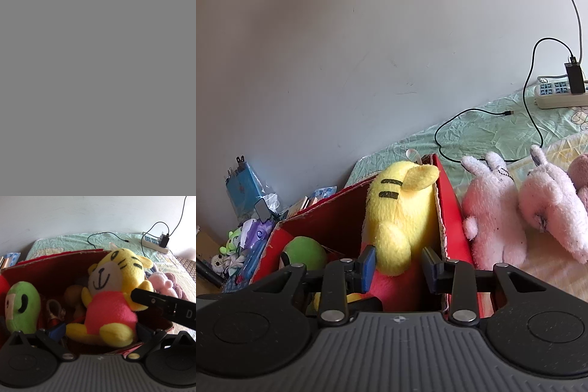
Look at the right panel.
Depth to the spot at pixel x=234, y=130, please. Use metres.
approx. 0.710 metres
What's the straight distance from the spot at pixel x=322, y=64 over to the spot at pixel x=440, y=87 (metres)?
approx. 0.346 metres
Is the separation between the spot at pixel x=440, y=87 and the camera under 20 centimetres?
no
